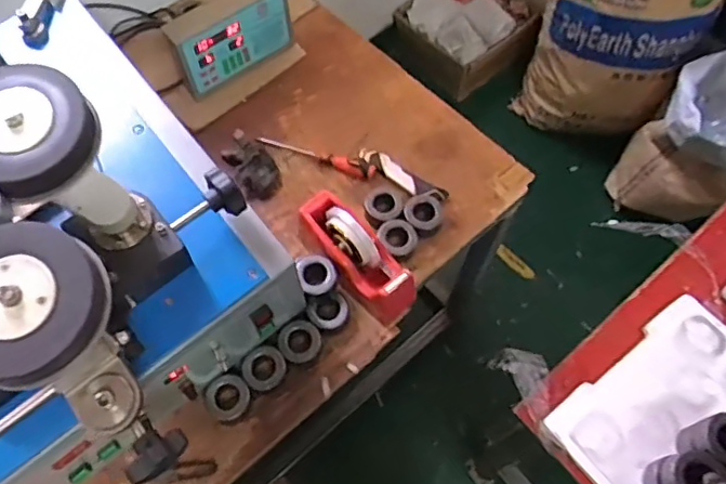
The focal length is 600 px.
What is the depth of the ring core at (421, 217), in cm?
96.3
